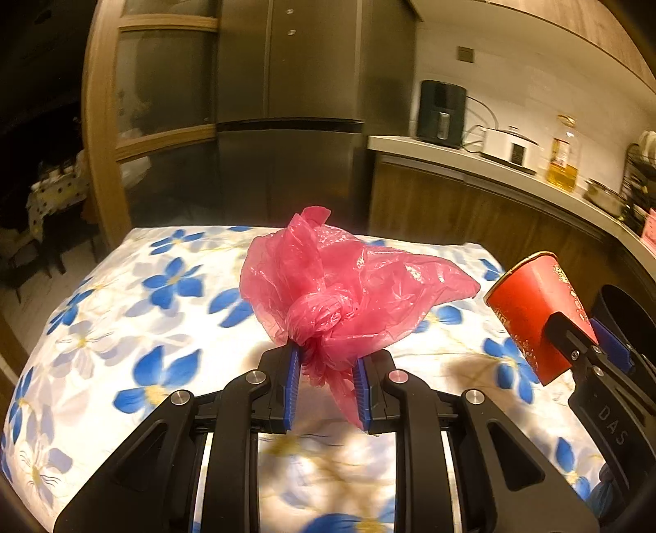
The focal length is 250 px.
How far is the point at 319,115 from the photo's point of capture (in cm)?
71.3

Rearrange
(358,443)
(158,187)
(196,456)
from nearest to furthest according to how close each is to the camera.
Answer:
(196,456), (358,443), (158,187)

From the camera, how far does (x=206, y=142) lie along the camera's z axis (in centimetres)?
105.0

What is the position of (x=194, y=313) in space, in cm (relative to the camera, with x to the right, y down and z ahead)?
(-14.9, 5.1, 25.6)

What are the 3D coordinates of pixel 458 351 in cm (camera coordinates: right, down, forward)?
(13.7, 8.6, 22.7)

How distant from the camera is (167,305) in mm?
259

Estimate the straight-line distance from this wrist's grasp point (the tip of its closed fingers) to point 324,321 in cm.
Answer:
4.2

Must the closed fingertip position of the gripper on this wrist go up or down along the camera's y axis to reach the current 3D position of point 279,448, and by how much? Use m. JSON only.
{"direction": "down", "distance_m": 0.097}

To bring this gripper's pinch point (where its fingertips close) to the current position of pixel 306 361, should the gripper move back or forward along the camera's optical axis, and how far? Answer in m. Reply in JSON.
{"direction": "back", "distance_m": 0.029}

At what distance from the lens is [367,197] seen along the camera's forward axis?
921mm

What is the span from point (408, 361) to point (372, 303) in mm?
157

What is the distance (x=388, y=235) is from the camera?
94.7cm

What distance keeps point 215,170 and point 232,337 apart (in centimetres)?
114.8

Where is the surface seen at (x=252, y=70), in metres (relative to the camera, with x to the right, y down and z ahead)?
(-0.286, -0.770, 0.732)

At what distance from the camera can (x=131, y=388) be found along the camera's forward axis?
0.526ft

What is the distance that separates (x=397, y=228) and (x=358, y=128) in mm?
388

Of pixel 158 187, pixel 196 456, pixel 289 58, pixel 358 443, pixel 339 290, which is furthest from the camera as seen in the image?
pixel 158 187

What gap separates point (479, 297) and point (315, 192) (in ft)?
2.203

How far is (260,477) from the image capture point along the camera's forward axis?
12.8 cm

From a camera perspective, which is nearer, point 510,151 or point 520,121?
point 510,151

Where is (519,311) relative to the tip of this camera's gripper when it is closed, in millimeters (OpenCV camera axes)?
(132, -6, 4)

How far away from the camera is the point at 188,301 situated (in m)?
0.271

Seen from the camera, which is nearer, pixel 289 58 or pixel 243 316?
pixel 243 316

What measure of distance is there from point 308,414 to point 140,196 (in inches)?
45.48

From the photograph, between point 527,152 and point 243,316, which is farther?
point 527,152

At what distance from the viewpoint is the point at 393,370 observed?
7.8 centimetres

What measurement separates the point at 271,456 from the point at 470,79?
1510mm
